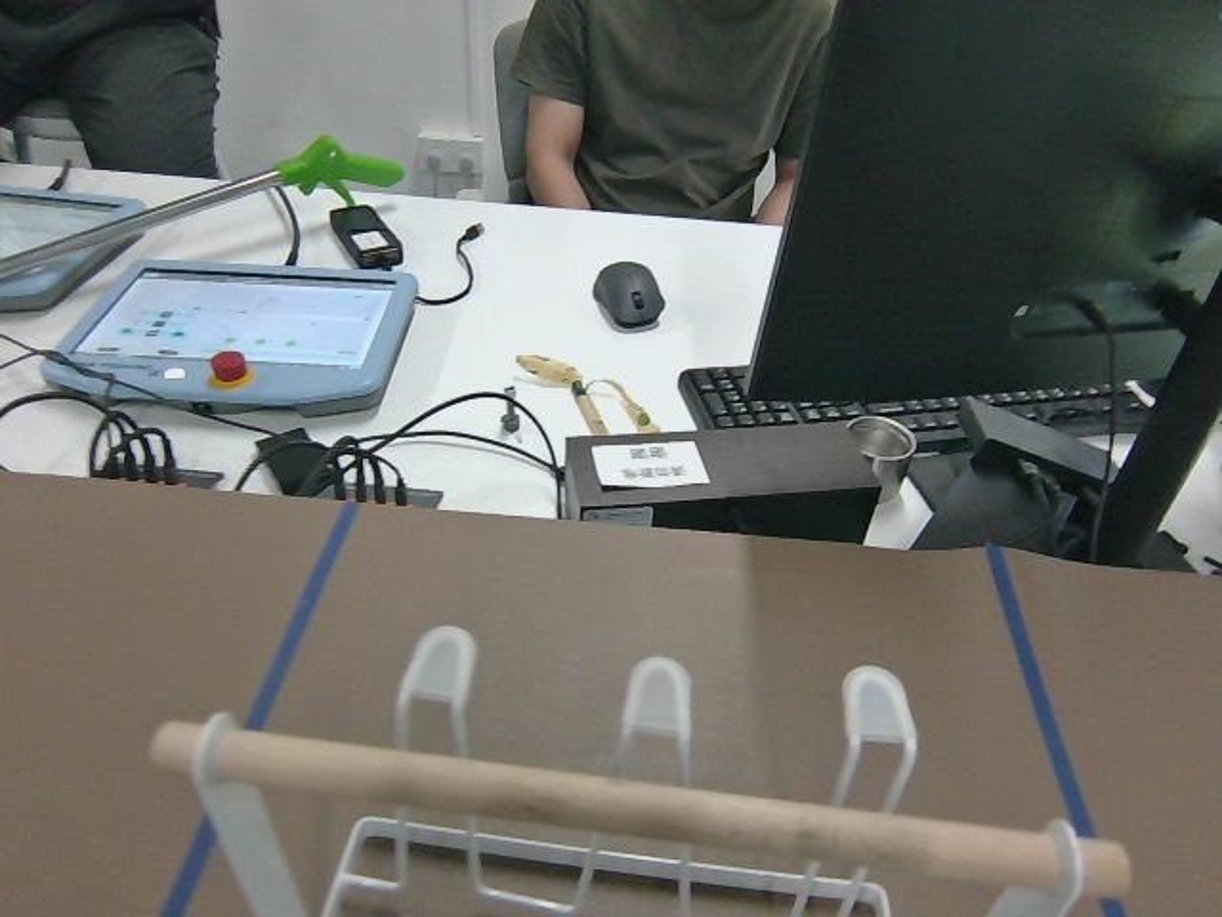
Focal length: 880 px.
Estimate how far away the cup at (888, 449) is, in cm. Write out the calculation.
Physical size ≈ 6.1 cm
Opposite edges: (873, 415), (902, 481)
Apparent size = sqrt((902 - 873)^2 + (481 - 415)^2) = 72 px
Depth = focal length * physical size / apparent size = 880 * 6.1 / 72 = 74.6 cm
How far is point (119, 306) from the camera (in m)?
0.851
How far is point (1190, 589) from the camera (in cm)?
53.4
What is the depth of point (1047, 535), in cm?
65.9
